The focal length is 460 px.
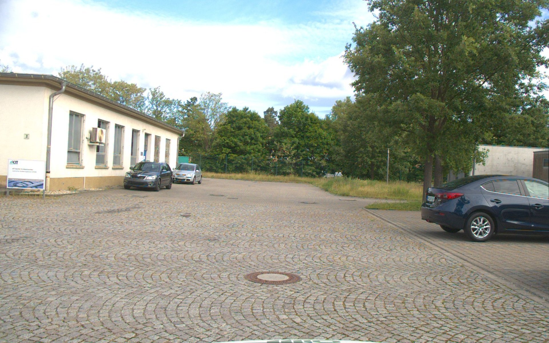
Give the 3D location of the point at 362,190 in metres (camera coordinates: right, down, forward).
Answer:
(4.96, 1.25, 27.53)

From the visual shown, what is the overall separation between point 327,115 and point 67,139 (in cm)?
6256

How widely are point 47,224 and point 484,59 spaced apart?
14.8m

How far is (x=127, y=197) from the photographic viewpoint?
18.7 m

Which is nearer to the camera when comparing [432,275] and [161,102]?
[432,275]

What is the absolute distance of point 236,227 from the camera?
36.9 feet

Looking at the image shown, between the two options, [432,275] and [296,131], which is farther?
[296,131]

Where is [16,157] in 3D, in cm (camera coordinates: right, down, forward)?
(-996, -39, 1751)

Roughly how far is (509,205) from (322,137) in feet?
185

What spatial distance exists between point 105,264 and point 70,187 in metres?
14.7

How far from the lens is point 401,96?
17.4 meters

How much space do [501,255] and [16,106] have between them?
1713 centimetres

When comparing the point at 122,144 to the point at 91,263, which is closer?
the point at 91,263

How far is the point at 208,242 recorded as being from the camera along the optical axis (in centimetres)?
895

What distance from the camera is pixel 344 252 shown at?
854 cm

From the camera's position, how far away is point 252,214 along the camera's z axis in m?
14.2

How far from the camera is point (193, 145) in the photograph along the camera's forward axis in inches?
2864

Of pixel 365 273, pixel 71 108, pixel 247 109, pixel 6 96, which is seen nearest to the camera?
pixel 365 273

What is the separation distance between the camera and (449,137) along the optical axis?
19.3 meters

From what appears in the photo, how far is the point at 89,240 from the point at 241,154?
193 feet

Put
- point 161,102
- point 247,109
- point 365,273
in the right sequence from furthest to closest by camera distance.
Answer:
point 247,109 → point 161,102 → point 365,273

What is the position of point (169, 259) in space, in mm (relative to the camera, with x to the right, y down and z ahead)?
(-1729, 1363, 7262)

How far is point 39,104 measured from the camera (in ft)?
56.8
